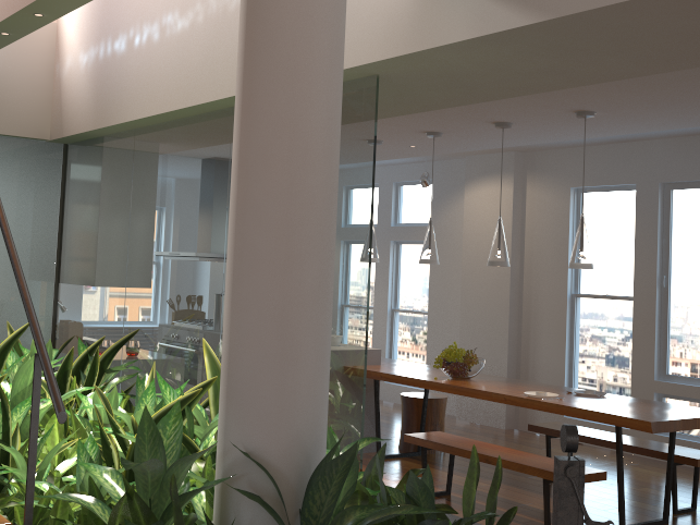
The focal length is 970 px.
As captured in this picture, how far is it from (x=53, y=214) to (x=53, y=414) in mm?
2839

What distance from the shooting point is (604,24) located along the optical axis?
9.85ft

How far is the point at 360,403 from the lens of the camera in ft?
12.8

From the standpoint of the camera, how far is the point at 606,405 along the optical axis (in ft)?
19.7

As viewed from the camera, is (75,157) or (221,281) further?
(75,157)

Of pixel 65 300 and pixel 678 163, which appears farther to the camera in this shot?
pixel 678 163

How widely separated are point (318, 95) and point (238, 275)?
575 mm

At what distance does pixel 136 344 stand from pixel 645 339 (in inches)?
181

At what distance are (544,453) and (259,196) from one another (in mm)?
6041

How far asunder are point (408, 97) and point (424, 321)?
21.4 ft

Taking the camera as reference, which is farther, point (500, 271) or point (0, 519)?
point (500, 271)

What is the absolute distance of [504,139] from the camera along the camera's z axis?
293 inches

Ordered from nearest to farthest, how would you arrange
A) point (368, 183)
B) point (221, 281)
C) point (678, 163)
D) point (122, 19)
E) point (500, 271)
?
point (368, 183), point (221, 281), point (122, 19), point (678, 163), point (500, 271)

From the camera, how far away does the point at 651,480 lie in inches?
287

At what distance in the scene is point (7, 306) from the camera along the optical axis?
6597 mm

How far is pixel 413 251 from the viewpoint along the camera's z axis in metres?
11.0

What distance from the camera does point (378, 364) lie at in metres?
7.95

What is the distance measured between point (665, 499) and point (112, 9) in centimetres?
454

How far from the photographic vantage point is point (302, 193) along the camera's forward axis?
2.79 meters

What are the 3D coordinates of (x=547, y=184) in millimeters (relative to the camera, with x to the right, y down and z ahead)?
(1895, -750, 9255)

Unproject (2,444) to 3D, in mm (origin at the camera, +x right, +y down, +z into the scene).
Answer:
(-1231, 645, 3466)

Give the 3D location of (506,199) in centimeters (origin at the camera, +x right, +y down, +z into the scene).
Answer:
(155, -62, 950)

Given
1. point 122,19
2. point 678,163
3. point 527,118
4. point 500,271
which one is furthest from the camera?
point 500,271
